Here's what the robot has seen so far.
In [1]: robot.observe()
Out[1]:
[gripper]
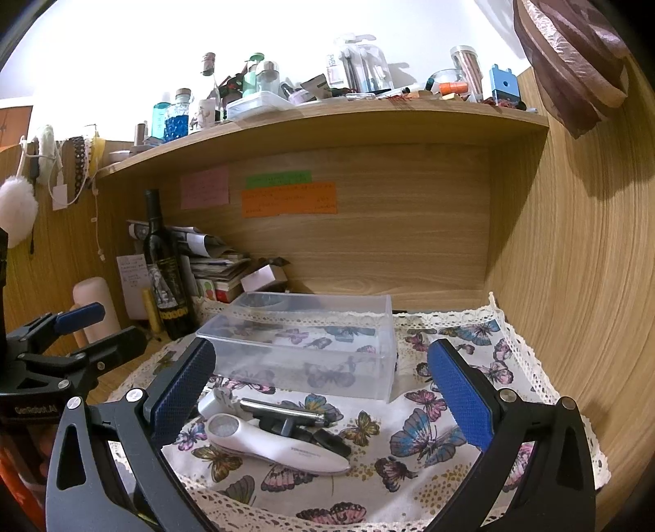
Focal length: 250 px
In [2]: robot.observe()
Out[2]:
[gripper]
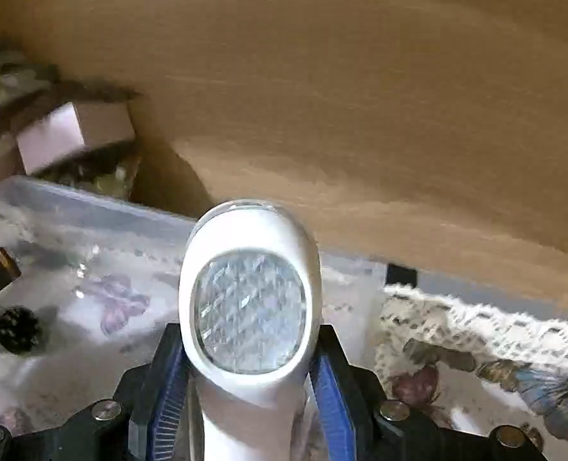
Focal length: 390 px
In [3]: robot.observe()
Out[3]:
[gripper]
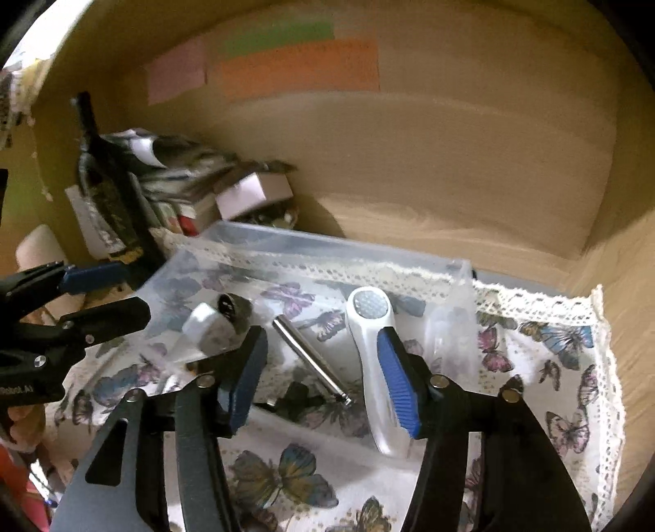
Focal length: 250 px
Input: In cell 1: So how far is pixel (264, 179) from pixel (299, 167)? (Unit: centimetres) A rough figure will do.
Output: 8
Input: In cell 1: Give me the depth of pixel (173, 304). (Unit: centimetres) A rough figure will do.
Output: 41
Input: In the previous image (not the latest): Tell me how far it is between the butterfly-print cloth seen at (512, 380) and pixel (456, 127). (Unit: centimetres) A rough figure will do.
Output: 18
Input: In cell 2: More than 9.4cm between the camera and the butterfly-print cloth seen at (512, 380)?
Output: yes
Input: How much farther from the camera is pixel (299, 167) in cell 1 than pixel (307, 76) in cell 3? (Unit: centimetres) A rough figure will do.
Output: 25
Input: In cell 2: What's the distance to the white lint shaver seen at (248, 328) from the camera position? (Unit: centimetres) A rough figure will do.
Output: 11
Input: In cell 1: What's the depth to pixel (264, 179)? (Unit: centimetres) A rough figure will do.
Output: 50
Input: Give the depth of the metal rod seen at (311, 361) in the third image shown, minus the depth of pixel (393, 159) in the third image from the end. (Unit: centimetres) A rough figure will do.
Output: -24
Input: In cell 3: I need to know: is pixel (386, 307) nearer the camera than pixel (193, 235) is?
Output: yes
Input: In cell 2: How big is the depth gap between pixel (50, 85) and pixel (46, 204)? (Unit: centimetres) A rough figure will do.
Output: 4
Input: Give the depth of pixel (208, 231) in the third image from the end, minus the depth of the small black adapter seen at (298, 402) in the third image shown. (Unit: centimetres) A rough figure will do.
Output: 38
